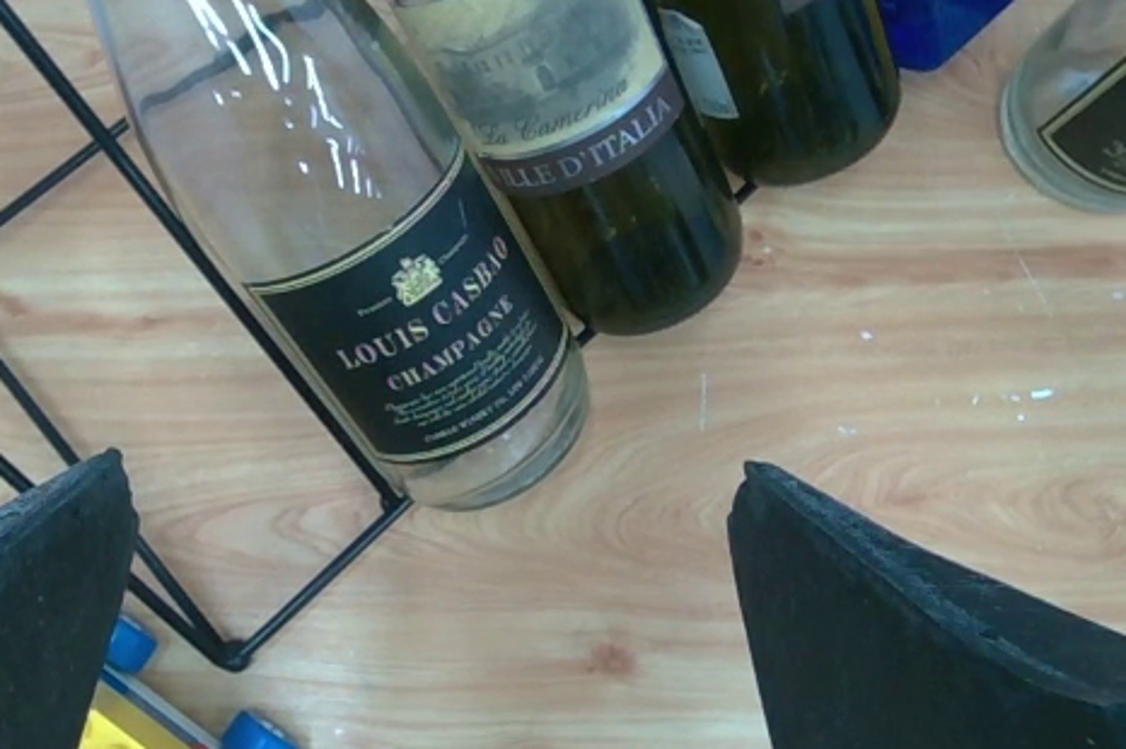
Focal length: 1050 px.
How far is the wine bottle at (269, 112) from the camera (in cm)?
29.2
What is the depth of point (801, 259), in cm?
41.9
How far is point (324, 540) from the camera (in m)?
0.393
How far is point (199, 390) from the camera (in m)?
0.408
